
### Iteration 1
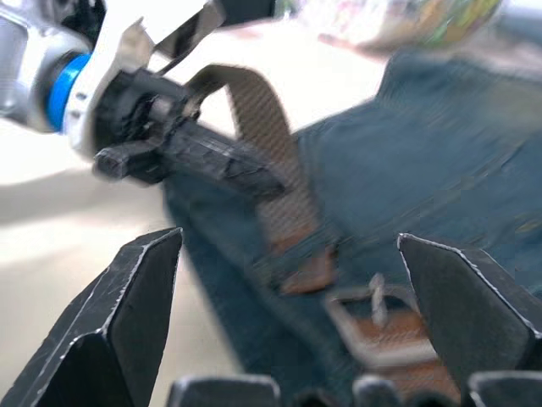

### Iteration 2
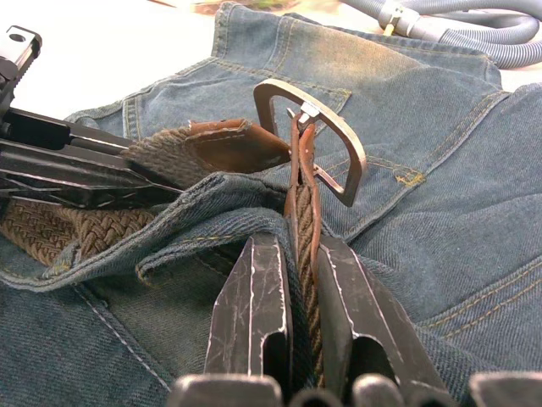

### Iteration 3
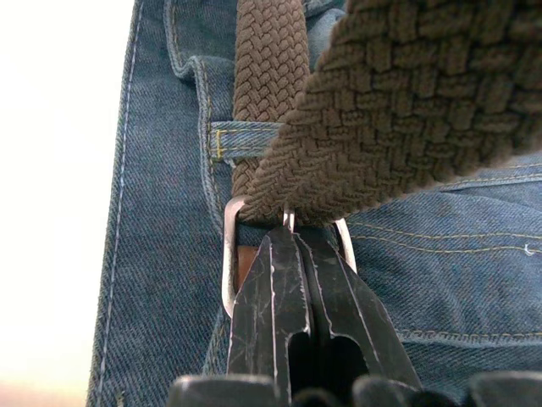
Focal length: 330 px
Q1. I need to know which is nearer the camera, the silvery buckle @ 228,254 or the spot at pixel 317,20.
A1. silvery buckle @ 228,254

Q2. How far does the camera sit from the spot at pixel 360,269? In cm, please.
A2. 10.5

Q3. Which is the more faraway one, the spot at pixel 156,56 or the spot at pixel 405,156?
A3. spot at pixel 156,56

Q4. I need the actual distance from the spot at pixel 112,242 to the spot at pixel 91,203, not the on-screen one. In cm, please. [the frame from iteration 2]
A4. 1.8

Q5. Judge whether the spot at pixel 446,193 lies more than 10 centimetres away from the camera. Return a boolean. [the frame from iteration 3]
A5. True

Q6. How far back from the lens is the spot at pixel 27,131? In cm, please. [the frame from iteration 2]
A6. 13.4

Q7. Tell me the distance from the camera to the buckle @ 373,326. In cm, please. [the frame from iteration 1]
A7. 14.2

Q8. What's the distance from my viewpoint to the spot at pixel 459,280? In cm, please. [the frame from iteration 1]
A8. 7.5

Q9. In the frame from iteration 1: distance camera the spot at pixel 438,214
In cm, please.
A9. 21.0

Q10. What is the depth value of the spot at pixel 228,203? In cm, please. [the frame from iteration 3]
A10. 10.5

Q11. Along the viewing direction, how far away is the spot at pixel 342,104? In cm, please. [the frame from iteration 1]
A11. 36.7

